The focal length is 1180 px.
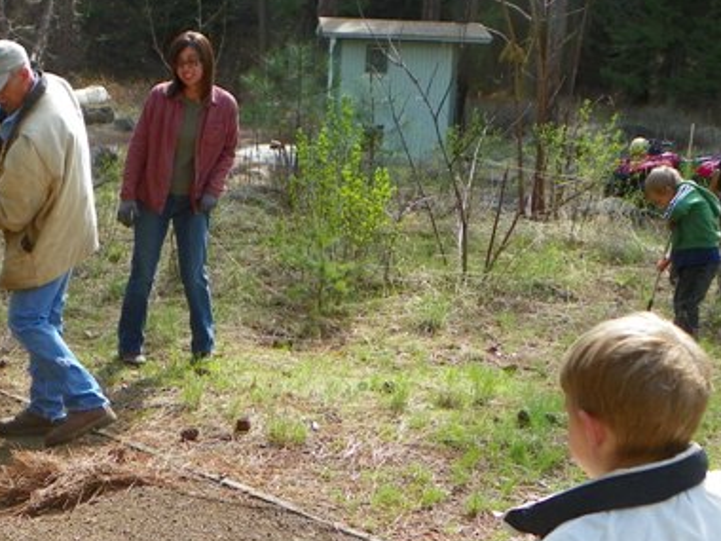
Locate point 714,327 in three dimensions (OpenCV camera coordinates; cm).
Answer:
(267, 45, 937)

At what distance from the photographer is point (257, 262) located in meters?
10.1

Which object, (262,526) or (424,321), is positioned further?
(424,321)

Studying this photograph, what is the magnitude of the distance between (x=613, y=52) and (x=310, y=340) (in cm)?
2626

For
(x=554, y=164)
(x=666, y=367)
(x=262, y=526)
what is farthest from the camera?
(x=554, y=164)

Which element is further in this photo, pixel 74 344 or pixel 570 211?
pixel 570 211

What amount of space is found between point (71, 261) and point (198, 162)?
1.42 metres

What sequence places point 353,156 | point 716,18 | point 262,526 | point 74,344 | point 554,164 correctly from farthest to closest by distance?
point 716,18, point 554,164, point 353,156, point 74,344, point 262,526

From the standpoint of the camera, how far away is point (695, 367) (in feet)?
6.34

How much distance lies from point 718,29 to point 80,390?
27982 mm

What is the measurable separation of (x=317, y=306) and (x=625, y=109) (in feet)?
80.1

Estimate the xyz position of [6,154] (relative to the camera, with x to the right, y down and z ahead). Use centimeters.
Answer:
(-159, -53, 524)

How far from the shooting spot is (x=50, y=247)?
539cm

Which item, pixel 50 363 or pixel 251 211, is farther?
pixel 251 211

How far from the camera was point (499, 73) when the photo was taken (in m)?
30.9

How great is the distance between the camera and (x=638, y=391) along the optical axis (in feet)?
6.21

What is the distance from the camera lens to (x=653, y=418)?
1907 millimetres

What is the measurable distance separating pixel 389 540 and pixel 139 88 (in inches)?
1148

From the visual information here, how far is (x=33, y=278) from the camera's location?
213 inches

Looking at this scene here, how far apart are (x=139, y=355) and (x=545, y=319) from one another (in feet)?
10.9

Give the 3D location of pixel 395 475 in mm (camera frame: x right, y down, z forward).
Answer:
(161, 942, 5430)

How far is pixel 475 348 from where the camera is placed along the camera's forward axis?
319 inches

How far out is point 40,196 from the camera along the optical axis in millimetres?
5298
